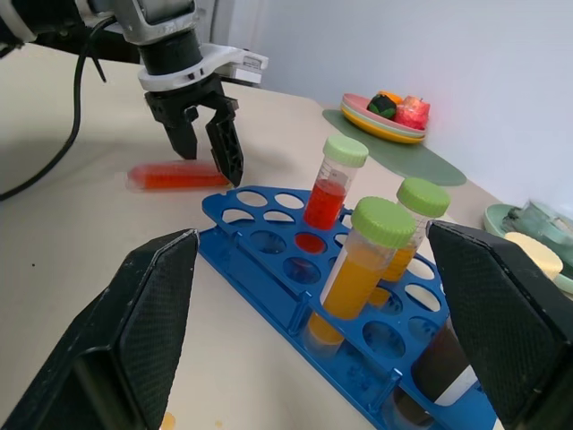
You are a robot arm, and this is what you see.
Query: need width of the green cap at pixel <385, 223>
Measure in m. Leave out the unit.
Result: 0.032
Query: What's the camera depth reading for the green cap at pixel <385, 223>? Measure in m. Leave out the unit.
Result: 0.187
